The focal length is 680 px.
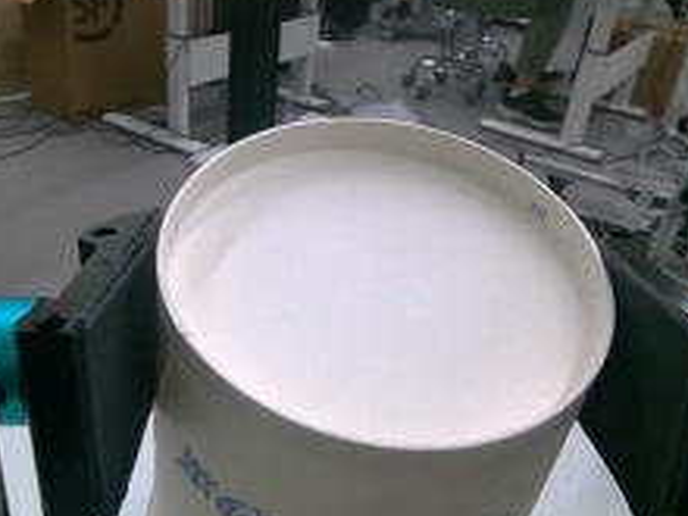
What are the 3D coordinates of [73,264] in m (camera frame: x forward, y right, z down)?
(1.691, -0.695, 0.016)

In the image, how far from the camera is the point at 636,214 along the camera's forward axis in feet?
6.892

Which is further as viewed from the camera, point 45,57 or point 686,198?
point 45,57

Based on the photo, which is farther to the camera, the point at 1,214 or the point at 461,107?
the point at 461,107

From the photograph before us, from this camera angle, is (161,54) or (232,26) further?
(161,54)

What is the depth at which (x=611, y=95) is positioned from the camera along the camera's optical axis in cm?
324.7

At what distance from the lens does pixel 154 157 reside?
2.290 meters

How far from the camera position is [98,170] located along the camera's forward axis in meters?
2.160

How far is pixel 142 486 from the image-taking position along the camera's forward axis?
1.239ft

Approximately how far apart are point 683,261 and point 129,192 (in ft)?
5.158

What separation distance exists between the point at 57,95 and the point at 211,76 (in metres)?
0.623

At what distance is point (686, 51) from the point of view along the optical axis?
3.098m

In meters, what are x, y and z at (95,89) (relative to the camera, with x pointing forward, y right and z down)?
(2.467, -0.932, -0.631)

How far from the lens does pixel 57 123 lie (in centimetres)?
246.2

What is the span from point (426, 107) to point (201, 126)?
1054 millimetres

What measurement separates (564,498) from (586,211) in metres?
1.969

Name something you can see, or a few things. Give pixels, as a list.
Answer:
- cup (379, 348)

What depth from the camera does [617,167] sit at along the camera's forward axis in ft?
8.557
